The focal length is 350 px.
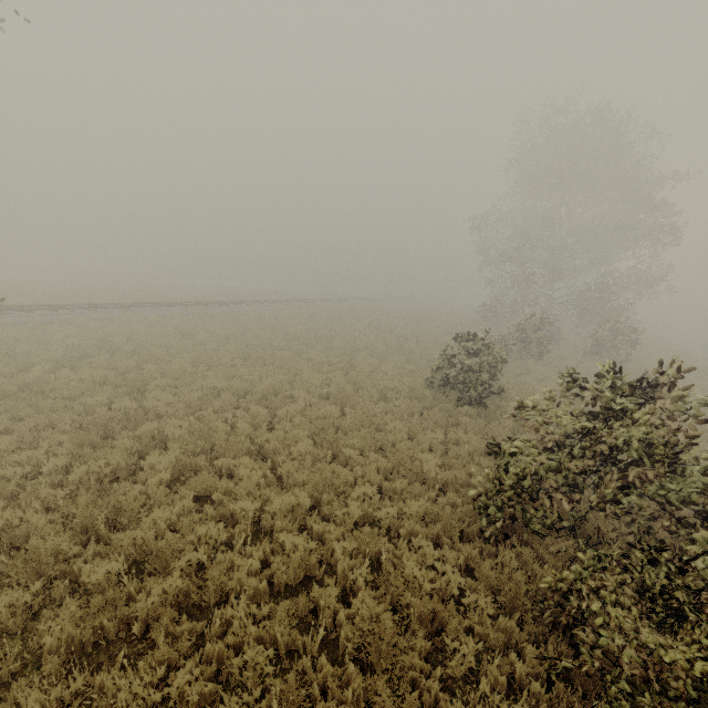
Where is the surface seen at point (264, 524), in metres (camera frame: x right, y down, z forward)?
(-1.64, 3.15, 6.52)

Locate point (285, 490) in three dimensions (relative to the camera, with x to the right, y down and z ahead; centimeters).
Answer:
(-144, 290, 752)

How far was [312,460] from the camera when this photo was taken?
29.3 ft

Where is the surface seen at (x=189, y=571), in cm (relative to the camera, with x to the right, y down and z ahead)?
(-245, 324, 528)

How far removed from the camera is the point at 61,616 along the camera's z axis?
168 inches

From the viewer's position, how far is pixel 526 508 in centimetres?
598

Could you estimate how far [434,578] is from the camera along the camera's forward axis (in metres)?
5.56

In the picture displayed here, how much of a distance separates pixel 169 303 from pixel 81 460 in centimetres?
2537

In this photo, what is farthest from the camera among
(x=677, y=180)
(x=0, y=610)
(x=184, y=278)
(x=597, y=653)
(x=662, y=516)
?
(x=184, y=278)

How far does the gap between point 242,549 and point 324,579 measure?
4.78ft

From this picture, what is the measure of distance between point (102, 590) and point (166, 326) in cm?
1978

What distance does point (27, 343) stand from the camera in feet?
51.9

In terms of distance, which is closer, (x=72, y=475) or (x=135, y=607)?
(x=135, y=607)

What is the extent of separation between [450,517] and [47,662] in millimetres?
5951

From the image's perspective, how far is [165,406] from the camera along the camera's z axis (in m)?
10.1

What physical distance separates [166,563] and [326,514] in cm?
282

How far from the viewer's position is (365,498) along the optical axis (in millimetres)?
7062

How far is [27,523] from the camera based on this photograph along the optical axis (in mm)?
5711

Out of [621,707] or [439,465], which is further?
[439,465]

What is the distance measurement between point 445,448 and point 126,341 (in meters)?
17.0

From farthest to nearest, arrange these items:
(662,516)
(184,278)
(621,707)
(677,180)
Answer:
(184,278) > (677,180) > (662,516) > (621,707)

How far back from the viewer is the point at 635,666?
3.32 m
